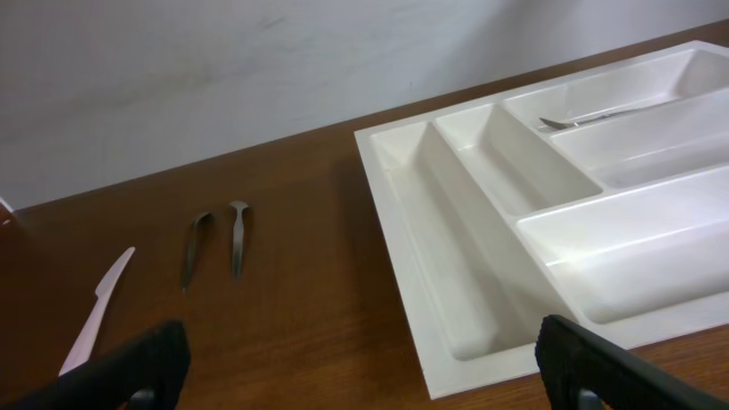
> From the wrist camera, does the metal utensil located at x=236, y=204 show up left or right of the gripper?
Left.
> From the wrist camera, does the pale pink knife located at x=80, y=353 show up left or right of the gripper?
Left.
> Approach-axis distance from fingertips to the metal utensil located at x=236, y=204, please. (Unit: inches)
14 in.
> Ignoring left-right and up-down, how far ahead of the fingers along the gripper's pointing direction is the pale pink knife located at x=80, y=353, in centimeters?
17 cm.
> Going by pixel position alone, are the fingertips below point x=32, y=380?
No.
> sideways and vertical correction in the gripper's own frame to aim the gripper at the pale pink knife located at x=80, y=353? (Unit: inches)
Left: 10 in, down: 8 in.
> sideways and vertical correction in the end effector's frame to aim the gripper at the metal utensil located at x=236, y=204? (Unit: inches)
Left: 7 in, down: 5 in.
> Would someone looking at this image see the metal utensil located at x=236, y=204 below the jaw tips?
No.
